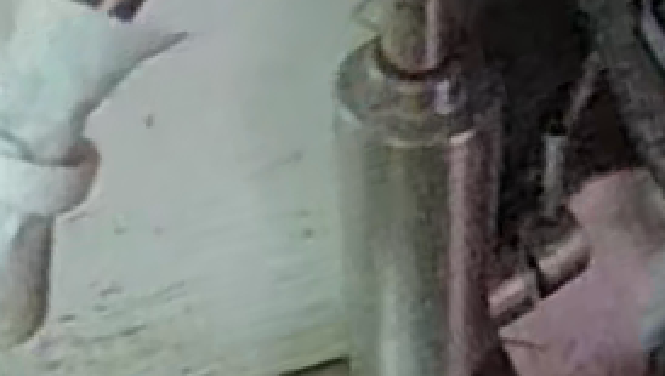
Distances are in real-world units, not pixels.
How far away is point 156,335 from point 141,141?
0.092 m

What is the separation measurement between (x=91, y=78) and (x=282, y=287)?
281 mm

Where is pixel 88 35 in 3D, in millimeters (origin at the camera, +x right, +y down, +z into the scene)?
(-53, -34, 325)

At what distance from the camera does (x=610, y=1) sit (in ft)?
1.737

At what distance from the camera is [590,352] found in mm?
747

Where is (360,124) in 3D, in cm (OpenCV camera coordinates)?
(0.9, -2.1, 49.1)

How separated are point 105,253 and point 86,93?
254 mm

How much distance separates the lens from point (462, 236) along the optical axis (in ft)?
1.743

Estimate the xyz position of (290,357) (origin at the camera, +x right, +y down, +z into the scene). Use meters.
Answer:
(-0.018, 0.070, 0.621)

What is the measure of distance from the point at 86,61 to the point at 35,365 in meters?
0.298

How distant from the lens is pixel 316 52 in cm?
53.4

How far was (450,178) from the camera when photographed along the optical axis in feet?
1.674

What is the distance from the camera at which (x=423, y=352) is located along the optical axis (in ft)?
1.883

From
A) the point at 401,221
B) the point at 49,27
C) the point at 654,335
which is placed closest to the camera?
the point at 49,27

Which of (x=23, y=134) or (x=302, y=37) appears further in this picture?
(x=302, y=37)

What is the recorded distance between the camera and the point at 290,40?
532mm

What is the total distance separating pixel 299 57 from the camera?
0.536m

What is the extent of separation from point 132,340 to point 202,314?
0.101 ft

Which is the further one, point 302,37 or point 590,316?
point 590,316

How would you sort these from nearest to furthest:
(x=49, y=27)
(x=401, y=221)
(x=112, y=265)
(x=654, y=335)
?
(x=49, y=27), (x=401, y=221), (x=112, y=265), (x=654, y=335)

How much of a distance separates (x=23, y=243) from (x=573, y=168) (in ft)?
0.979

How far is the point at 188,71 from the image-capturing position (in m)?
0.538

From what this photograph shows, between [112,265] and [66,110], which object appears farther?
[112,265]
